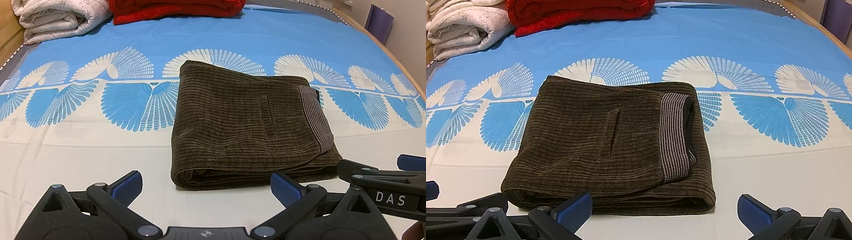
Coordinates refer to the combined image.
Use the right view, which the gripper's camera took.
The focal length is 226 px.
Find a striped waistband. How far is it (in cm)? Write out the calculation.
Position in the image: (674, 132)
Edges: (659, 138), (689, 136)
Apparent size = √((689 - 659)² + (138 - 136)²) = 30 px
Physical size ≈ 4.2 cm
Distance = focal length · physical size / apparent size = 226 · 4.2 / 30 = 31.6 cm
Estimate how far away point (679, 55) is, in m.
0.586
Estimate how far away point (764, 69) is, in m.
0.565
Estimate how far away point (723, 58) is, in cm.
58.8
